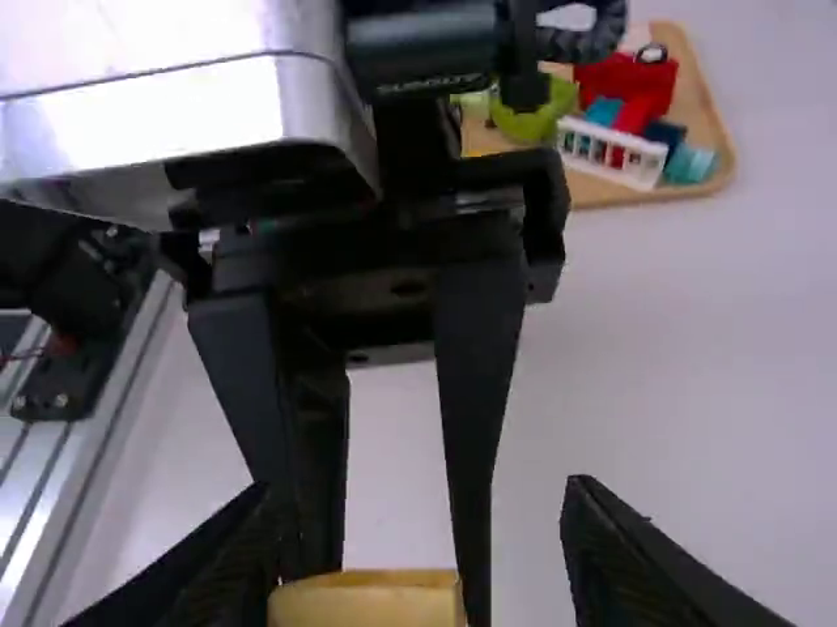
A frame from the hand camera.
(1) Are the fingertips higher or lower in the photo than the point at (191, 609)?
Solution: higher
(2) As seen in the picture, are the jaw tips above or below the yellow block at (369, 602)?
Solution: above
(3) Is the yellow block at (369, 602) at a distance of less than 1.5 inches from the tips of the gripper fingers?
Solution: yep
